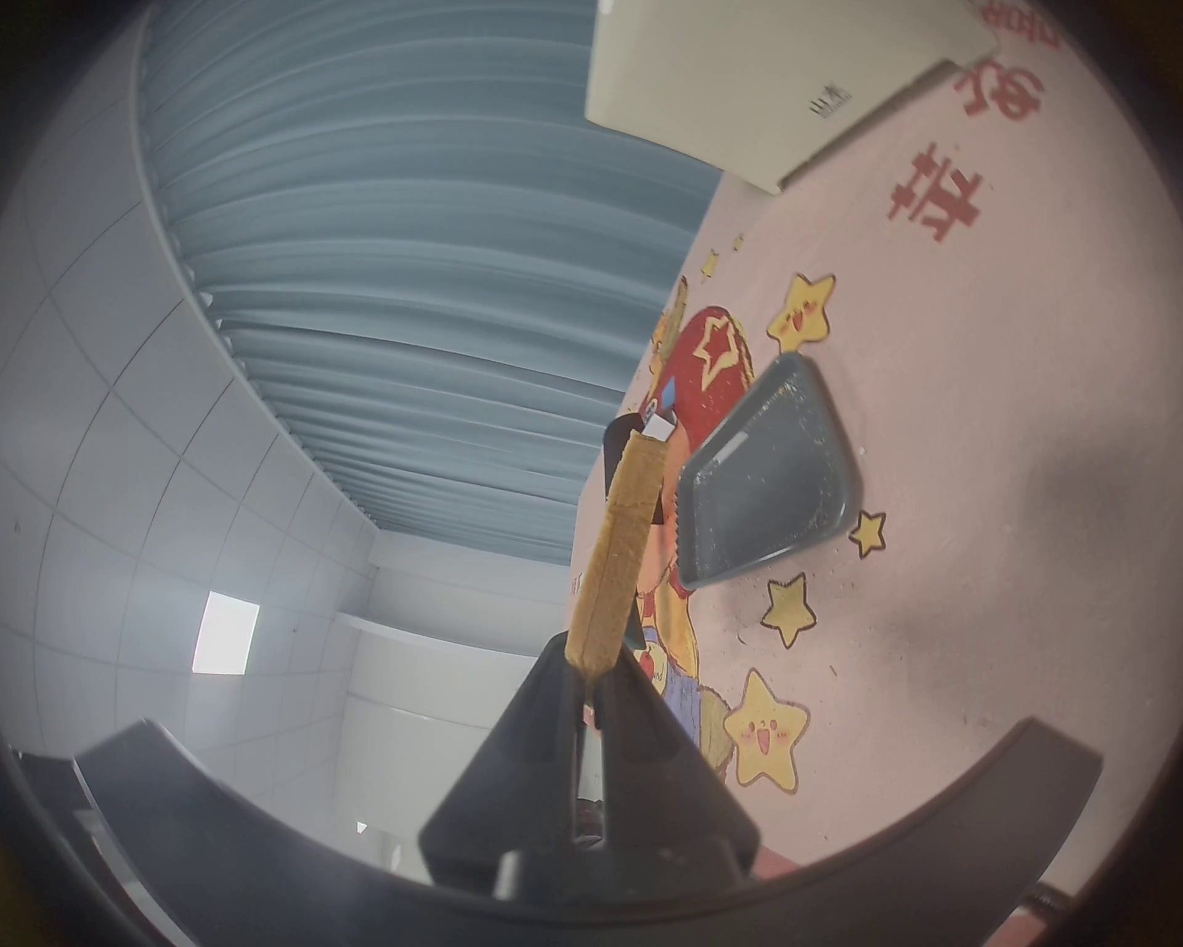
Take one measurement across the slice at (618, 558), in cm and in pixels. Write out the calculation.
Actual span ≈ 1.4 cm
Edge pixels: (592, 551), (642, 565)
Span in pixels = √((642 − 592)² + (565 − 551)²) = 52 px
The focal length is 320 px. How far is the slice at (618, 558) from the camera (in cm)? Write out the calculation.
Depth = focal length × actual span ÷ span in pixels = 320 × 1.4 ÷ 52 = 8.6 cm
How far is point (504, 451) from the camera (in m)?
1.782
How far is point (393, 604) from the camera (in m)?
3.375
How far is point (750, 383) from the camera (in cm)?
21.0
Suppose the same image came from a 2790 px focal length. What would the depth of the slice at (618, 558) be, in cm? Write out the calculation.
Depth = focal length × actual span ÷ span in pixels = 2790 × 1.4 ÷ 52 = 75.1 cm
